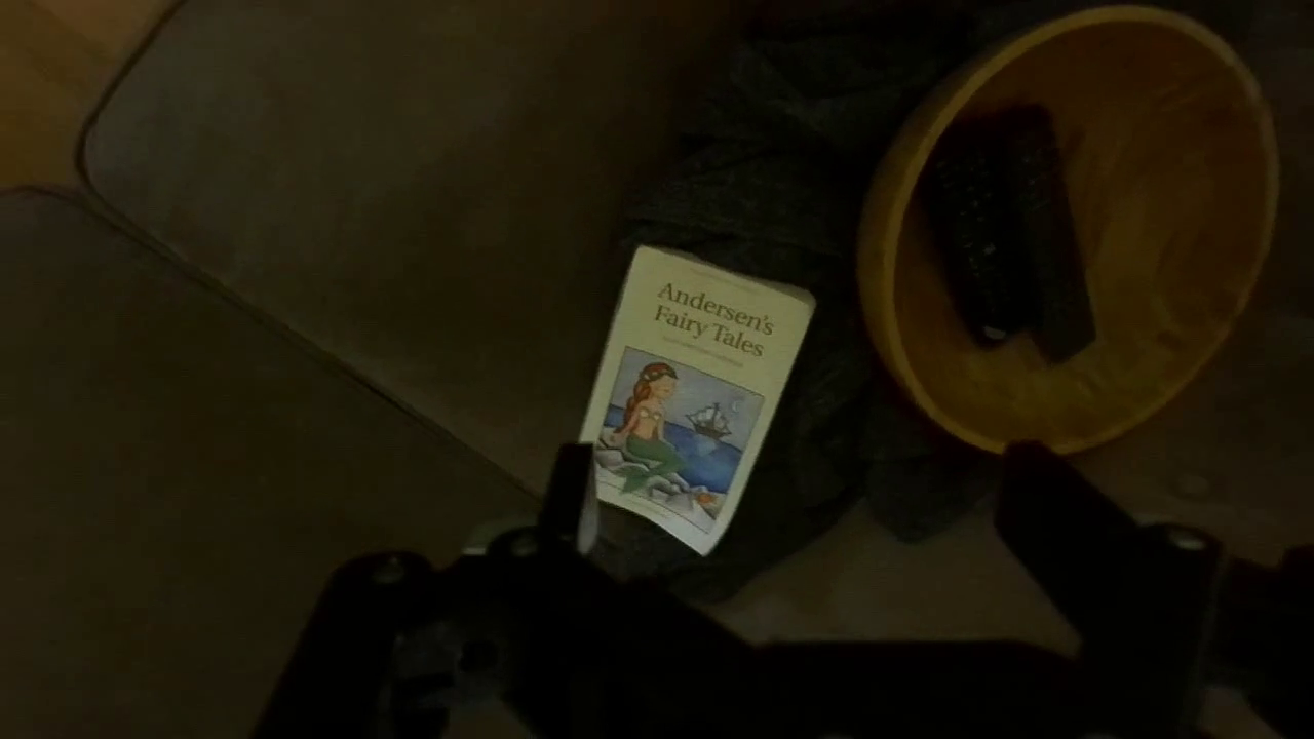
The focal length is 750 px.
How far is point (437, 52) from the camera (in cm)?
48.6
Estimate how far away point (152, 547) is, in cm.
51.2
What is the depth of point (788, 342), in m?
0.504
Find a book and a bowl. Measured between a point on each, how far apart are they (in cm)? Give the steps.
Book: at (709, 326), depth ≈ 51.8 cm
Bowl: at (1143, 83), depth ≈ 49.1 cm
Difference in the image plane ≈ 32.1 cm
Depth difference = 51.8 − 49.1 = 2.7 cm
Straight-line distance = √(difference in the image plane² + depth difference²) = √(32.1² + 2.7²) = 32.2 cm
